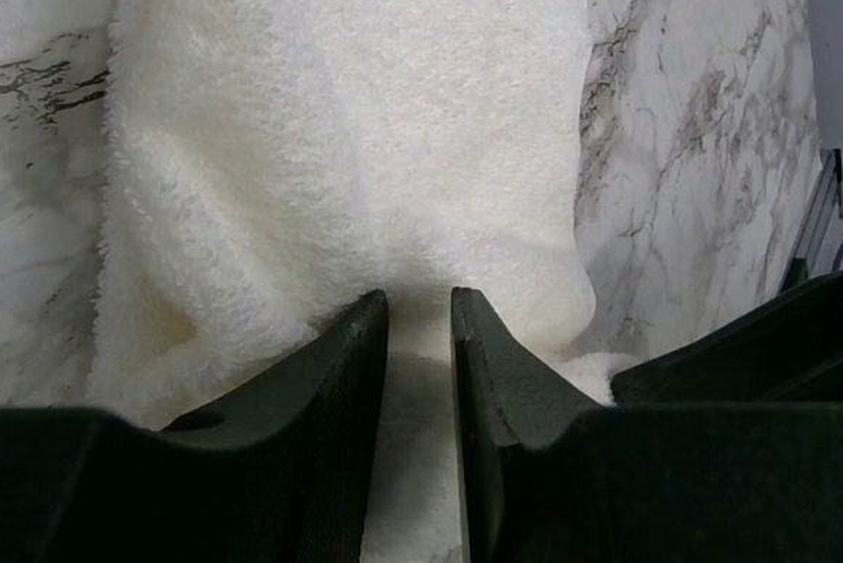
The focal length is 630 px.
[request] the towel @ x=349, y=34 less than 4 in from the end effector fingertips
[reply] yes
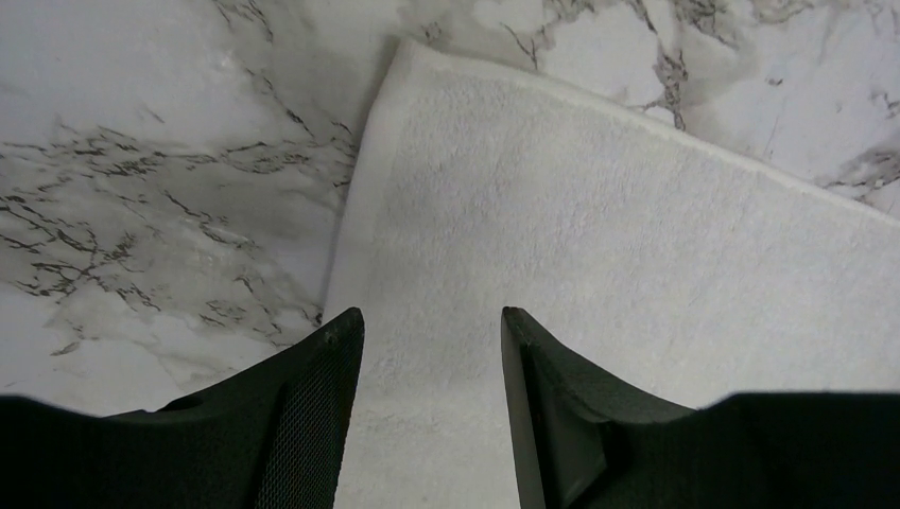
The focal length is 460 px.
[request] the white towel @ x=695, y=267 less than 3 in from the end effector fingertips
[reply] no
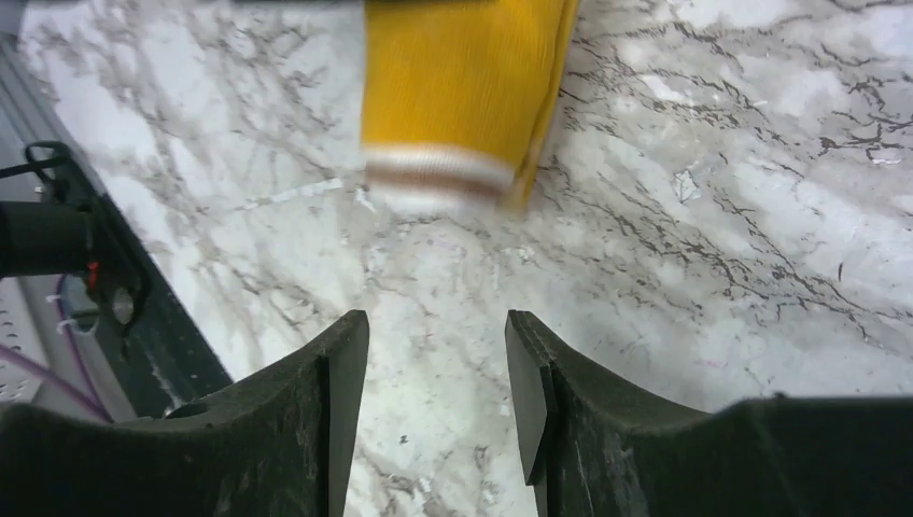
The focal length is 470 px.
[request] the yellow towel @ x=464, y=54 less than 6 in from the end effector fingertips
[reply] yes
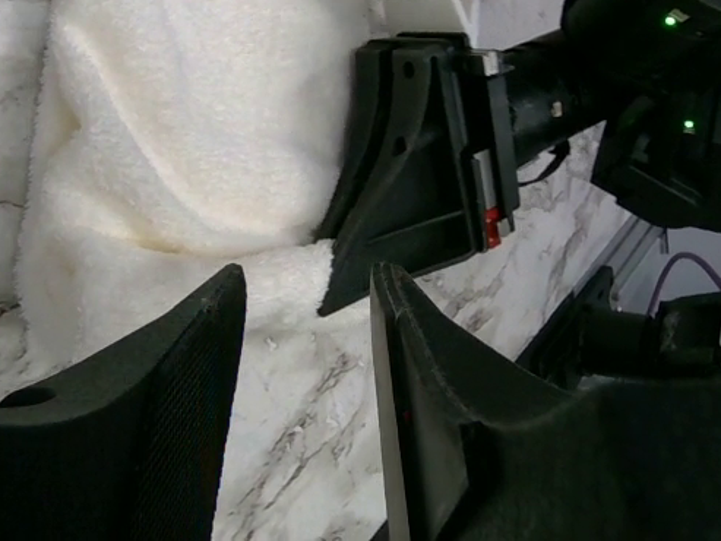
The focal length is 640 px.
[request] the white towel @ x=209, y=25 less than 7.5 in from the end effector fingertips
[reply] yes
